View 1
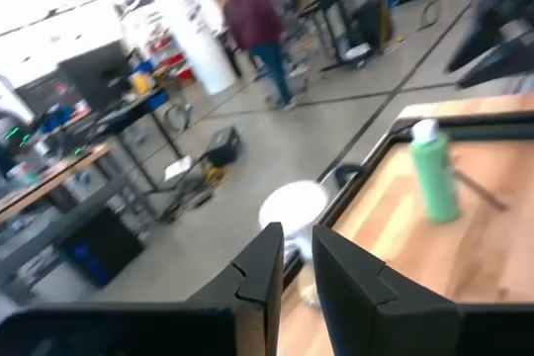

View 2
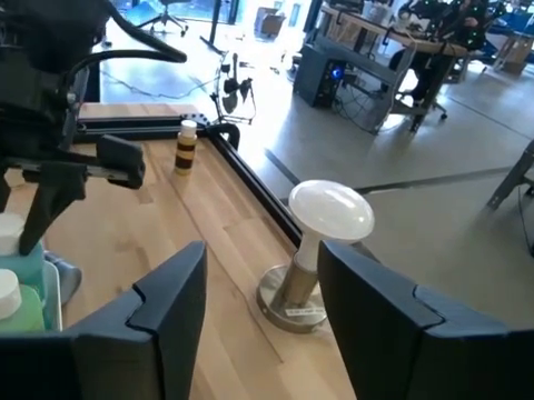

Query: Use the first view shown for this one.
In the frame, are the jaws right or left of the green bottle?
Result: left
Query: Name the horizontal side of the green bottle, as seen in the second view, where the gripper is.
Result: right
